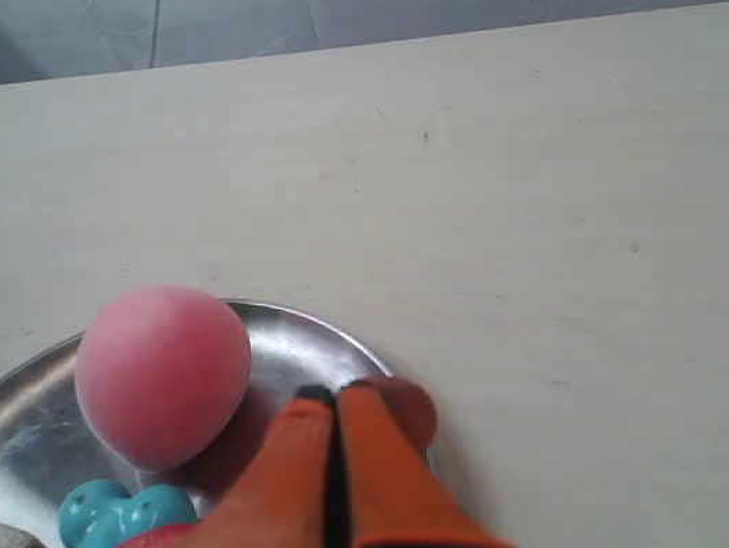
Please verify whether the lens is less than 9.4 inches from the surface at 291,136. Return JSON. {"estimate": false}
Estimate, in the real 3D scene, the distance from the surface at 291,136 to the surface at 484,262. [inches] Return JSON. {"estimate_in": 8.8}
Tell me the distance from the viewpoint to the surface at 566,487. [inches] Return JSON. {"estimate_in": 11.1}
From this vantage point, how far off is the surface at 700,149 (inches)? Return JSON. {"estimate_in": 17.0}
